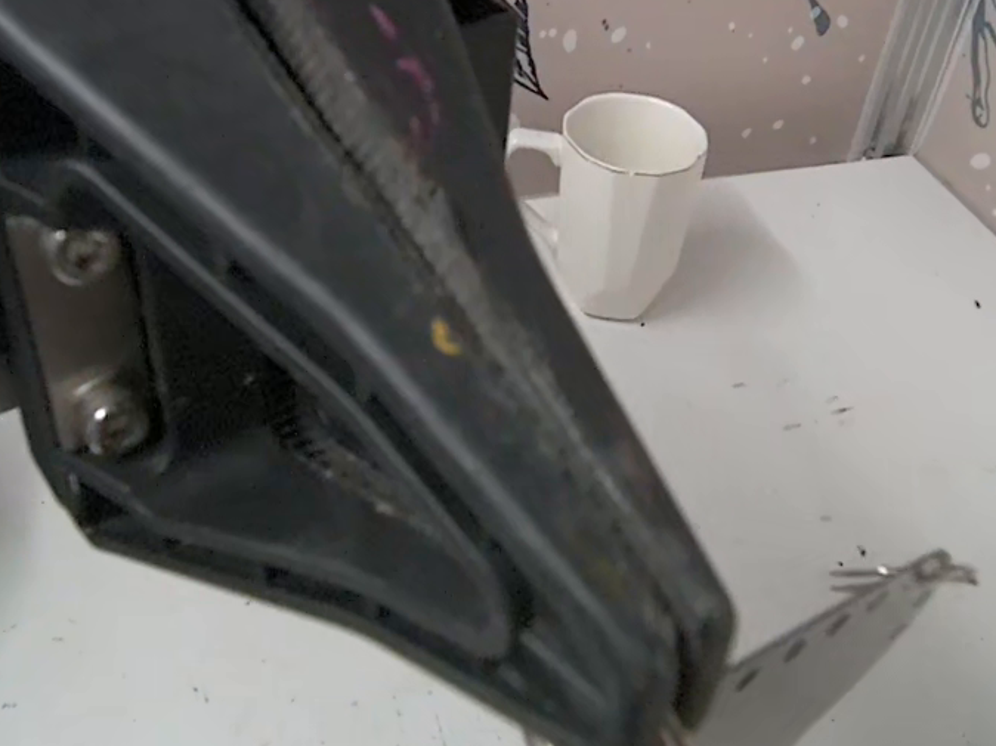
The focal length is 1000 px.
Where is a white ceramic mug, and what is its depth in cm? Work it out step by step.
Pixel: (628, 146)
Edge pixels: (590, 98), (664, 283)
Size in the image = sqrt((664 - 590)^2 + (283 - 98)^2) = 199 px
True size: about 11.2 cm
Distance from the camera = focal length * true size / size in the image = 1000 * 11.2 / 199 = 56.3 cm
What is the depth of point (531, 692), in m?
0.079
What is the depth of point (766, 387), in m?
0.595
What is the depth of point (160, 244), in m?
0.081
